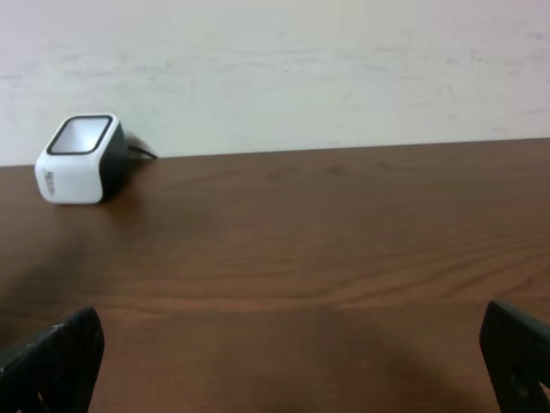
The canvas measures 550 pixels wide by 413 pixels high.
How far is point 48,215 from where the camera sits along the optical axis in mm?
483

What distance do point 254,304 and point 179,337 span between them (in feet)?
0.22

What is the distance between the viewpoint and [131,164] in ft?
1.98

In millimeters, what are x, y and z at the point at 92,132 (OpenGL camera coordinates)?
(-248, 101, -511)

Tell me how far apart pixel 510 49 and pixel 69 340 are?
64.5 cm

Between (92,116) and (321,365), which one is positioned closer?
(321,365)

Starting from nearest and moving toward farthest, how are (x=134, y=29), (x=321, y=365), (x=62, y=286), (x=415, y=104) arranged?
(x=321, y=365) → (x=62, y=286) → (x=134, y=29) → (x=415, y=104)

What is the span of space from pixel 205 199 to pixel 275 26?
25.8 cm

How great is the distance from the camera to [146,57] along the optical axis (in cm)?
53.8

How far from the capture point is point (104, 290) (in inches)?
14.02

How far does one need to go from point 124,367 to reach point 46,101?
0.47 metres

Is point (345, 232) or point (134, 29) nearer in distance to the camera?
point (345, 232)

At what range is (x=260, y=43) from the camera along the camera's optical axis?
526 millimetres

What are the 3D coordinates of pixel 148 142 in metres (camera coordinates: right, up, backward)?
(-0.203, 0.103, -0.606)

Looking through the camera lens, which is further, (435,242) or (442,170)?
(442,170)

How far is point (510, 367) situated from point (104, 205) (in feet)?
1.63

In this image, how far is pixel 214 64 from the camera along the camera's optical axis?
54.3 centimetres

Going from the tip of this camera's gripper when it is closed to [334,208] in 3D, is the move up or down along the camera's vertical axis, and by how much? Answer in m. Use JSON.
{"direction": "up", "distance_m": 0.032}

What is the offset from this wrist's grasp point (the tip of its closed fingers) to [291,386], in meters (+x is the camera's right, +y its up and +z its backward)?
(0.009, -0.091, -0.165)

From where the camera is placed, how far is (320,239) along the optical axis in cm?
40.3

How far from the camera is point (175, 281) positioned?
0.36m

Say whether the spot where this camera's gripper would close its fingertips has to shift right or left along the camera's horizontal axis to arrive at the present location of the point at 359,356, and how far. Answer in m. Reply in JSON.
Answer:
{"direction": "right", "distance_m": 0.061}

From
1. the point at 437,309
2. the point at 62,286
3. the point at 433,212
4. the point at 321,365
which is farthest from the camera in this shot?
the point at 433,212

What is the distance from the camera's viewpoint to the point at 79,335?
0.09 metres

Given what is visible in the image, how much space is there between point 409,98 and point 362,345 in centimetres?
41.6

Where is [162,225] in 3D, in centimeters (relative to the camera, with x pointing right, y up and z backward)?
(-13.3, -2.2, -44.5)

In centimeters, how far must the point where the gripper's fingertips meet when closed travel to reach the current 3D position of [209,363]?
21.0
